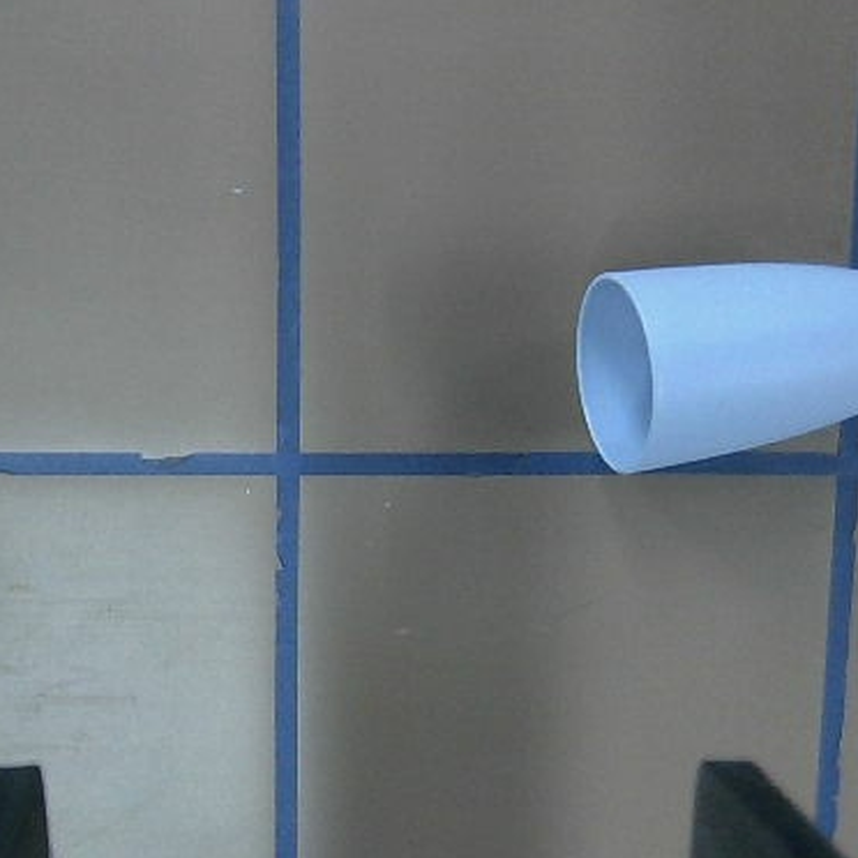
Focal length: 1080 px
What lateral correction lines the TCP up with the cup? 12.7 cm to the right
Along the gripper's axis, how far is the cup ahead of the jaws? 23.9 cm
